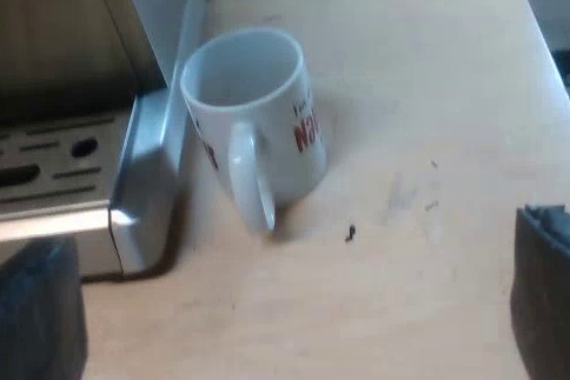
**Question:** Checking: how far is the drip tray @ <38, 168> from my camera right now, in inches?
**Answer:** 19.3 inches

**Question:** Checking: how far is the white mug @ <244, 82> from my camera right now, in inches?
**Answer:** 20.1 inches

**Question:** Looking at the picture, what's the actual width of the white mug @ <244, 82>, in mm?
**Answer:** 75 millimeters

